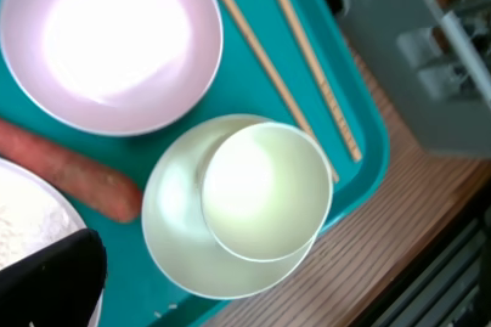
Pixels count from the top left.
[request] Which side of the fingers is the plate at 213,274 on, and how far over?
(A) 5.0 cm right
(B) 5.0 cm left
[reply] B
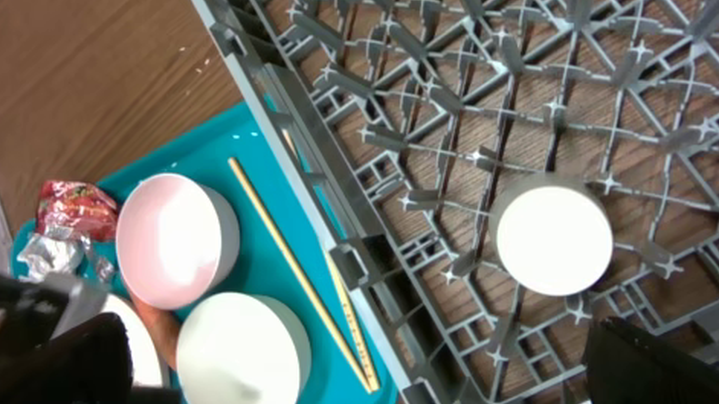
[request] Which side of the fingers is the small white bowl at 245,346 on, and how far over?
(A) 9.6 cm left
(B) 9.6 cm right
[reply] A
